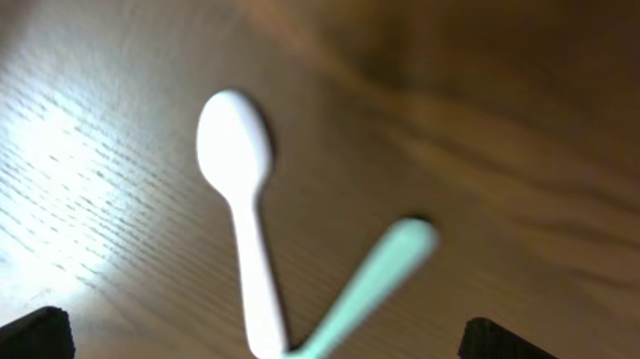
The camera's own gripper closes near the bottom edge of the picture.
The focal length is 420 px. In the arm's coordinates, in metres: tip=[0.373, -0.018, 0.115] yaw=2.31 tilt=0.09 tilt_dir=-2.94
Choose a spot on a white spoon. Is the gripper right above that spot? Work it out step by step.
White spoon: at (233, 138)
Where the gripper would land: (252, 179)
Error right in the image ≈ -0.009 m
Error up in the image ≈ 0.022 m
Image right, in the arm's axes = (cos(yaw), sin(yaw)) = (cos(2.31), sin(2.31)) = (-0.674, 0.739)
Image up, in the arm's axes = (-sin(yaw), cos(yaw)) = (-0.739, -0.674)
Move = error right × image right + error up × image up = -0.009 × (-0.674, 0.739) + 0.022 × (-0.739, -0.674) = (-0.010, -0.021) m
Goal = tip + move = (0.373, -0.018) + (-0.010, -0.021) = (0.363, -0.039) m
Distance to move = √((-0.010)² + (-0.021)²) = 0.023 m
Lined up (within 0.02 m)? 0.023 ≥ 0.02, so no
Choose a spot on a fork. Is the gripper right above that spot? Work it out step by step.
Fork: at (406, 244)
Where the gripper would land: (252, 179)
Error right in the image ≈ 0.085 m
Error up in the image ≈ -0.036 m
Image right, in the arm's axes = (cos(yaw), sin(yaw)) = (cos(2.31), sin(2.31)) = (-0.674, 0.739)
Image up, in the arm's axes = (-sin(yaw), cos(yaw)) = (-0.739, -0.674)
Move = error right × image right + error up × image up = 0.085 × (-0.674, 0.739) + (-0.036) × (-0.739, -0.674) = (-0.031, 0.087) m
Goal = tip + move = (0.373, -0.018) + (-0.031, 0.087) = (0.342, 0.069) m
Distance to move = √((-0.031)² + 0.087²) = 0.092 m
Lined up (within 0.02 m)? 0.092 ≥ 0.02, so no
